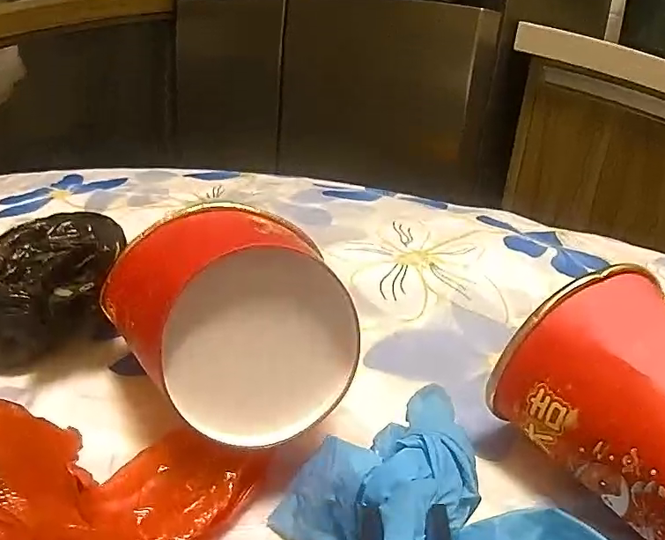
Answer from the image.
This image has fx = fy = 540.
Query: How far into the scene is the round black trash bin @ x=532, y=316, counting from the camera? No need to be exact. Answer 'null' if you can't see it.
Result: null
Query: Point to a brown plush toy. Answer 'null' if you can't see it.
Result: null
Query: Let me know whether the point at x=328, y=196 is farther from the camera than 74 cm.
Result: No.
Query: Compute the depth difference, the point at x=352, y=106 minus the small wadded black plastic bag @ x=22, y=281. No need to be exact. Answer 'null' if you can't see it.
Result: 68 cm.
